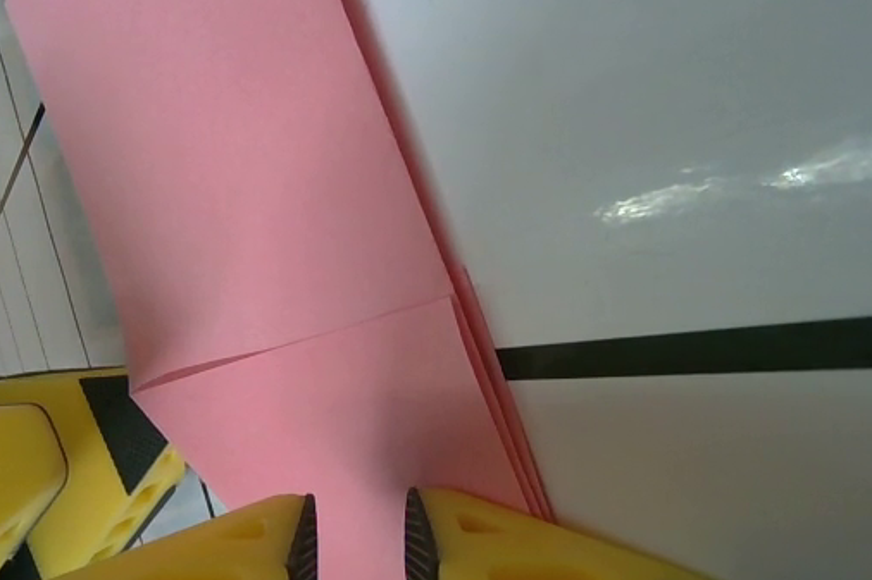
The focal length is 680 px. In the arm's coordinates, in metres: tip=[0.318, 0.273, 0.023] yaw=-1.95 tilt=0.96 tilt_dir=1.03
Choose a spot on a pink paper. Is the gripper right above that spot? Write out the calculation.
Pink paper: pixel (362, 413)
Spot straight below the gripper: (411, 503)
Gap right in the picture ≈ -0.011 m
Gap up in the picture ≈ 0.011 m
Picture right, in the arm's axes = (cos(yaw), sin(yaw)) = (cos(-1.95), sin(-1.95)) = (-0.370, -0.929)
Picture up, in the arm's axes = (-sin(yaw), cos(yaw)) = (0.929, -0.370)
Move = gap right × picture right + gap up × picture up = -0.011 × (-0.370, -0.929) + 0.011 × (0.929, -0.370) = (0.014, 0.006) m
New position = tip + move = (0.318, 0.273) + (0.014, 0.006) = (0.332, 0.279) m
Distance to move = √(0.014² + 0.006²) = 0.015 m
Lined up (within 0.02 m)? 0.015 < 0.02, so yes
